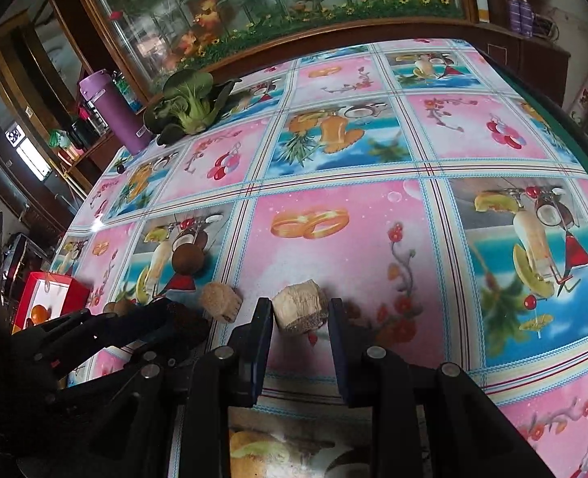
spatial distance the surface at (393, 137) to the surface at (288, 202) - 11 cm
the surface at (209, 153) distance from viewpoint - 29 cm
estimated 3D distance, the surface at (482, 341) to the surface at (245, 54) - 126 cm
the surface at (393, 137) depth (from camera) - 20 cm
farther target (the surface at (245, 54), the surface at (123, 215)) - the surface at (245, 54)
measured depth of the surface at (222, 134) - 31 cm
